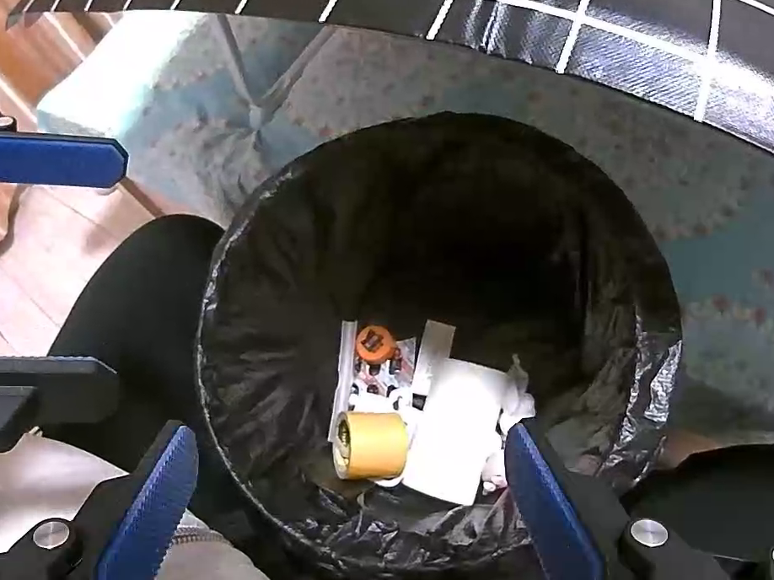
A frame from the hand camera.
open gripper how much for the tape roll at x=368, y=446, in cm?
It's about 5 cm across.
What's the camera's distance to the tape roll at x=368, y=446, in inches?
About 12 in from the camera.
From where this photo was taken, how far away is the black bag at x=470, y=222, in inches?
I'd say 12 in.
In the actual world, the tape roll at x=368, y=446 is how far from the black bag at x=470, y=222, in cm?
About 15 cm, straight-line.
